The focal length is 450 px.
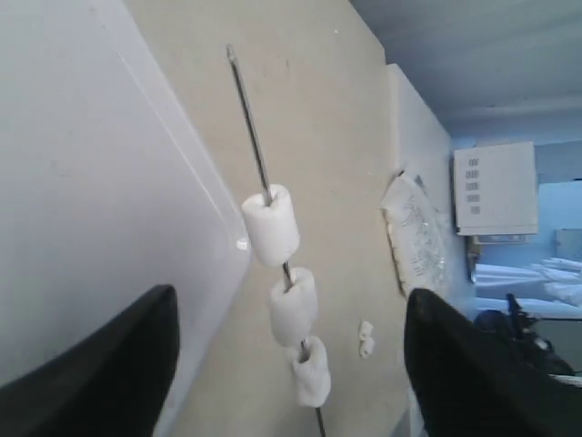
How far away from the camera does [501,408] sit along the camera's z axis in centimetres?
7.1

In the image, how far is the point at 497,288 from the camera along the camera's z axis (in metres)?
3.341

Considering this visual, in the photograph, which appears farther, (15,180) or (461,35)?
(461,35)

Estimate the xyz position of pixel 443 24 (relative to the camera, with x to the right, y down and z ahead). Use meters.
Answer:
(0.350, -0.395, 1.030)

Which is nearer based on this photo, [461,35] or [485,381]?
[485,381]

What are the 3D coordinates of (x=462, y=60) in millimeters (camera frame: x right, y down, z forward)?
(467, -371, 1222)

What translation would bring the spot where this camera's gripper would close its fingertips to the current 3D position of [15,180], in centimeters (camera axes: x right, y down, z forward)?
(-12.6, -4.0, 8.6)

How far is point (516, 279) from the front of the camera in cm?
329.0

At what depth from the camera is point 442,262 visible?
85.4 centimetres

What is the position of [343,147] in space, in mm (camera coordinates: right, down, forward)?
(75, -71, 625)

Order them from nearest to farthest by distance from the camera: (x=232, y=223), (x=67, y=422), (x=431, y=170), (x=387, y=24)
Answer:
1. (x=67, y=422)
2. (x=232, y=223)
3. (x=387, y=24)
4. (x=431, y=170)

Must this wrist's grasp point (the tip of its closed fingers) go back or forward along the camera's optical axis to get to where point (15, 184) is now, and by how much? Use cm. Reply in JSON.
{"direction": "forward", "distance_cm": 8.6}

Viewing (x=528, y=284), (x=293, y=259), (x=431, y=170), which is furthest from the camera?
(x=528, y=284)

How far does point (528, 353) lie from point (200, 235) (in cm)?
145.0

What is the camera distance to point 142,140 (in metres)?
0.279

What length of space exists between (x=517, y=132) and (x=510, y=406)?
82.55 inches

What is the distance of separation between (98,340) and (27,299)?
0.146 meters

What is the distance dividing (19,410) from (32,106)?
0.191m

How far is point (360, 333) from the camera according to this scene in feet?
2.038

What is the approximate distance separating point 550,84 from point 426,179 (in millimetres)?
640

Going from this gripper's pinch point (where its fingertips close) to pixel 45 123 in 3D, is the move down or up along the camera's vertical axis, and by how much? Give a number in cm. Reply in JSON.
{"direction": "up", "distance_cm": 6.9}

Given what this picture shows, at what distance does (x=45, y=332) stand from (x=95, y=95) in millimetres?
126

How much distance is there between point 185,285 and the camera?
0.996 feet

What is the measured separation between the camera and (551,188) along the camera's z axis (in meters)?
4.653

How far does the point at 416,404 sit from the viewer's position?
0.870 meters

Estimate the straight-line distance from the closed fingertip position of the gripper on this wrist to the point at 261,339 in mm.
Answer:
288
